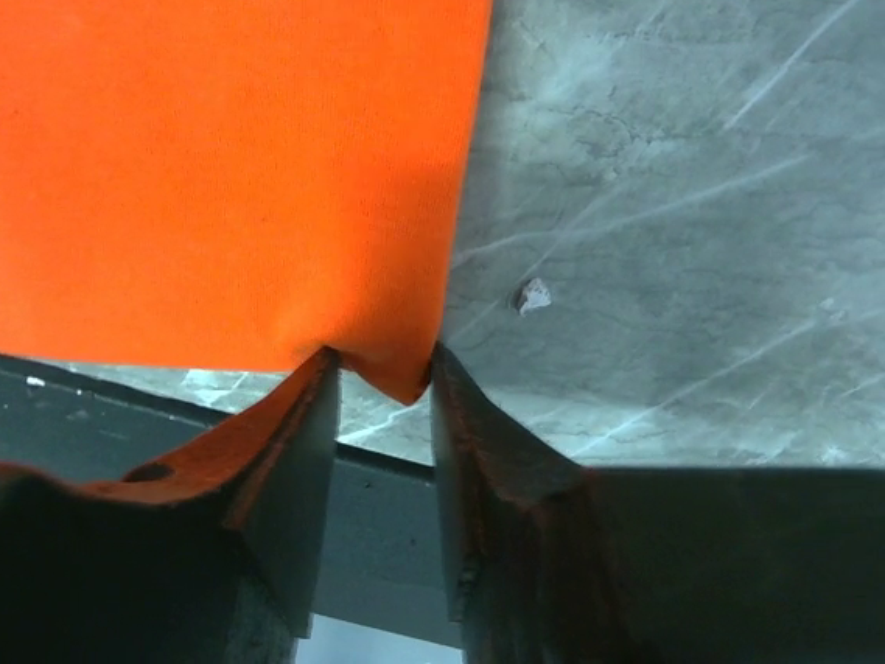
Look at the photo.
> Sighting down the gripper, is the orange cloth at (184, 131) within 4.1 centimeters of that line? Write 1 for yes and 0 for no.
0
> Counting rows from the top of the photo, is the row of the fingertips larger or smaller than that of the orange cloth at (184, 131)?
larger
